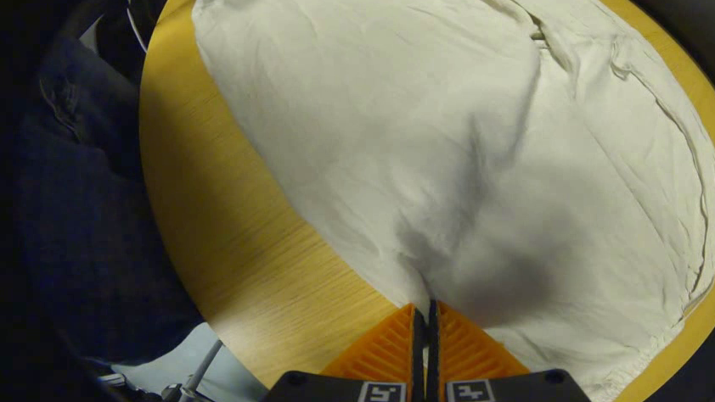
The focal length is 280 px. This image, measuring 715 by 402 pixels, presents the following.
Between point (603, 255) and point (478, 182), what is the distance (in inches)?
4.57

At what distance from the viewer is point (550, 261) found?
13.6cm

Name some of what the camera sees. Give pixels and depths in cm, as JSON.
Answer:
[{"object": "trousers", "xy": [437, 110], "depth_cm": 15.7}]

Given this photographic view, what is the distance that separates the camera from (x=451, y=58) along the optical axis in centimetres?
16.3

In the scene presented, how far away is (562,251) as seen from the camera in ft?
0.45

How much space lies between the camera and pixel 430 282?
0.478ft

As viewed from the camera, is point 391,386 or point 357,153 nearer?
point 391,386

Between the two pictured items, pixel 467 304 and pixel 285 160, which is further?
pixel 285 160

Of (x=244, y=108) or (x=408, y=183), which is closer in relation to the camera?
(x=408, y=183)

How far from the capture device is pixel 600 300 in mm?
125

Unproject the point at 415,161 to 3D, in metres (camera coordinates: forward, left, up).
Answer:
(0.155, -0.033, 0.026)

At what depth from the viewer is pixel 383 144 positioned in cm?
15.9

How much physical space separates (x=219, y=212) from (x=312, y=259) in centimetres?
7.6

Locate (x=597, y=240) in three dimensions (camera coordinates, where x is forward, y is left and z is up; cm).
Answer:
(13.4, -16.3, -3.4)

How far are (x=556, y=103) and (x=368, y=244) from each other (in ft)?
0.58

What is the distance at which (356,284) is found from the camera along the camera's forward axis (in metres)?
0.15

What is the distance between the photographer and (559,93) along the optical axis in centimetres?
15.1

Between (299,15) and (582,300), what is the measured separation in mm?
344
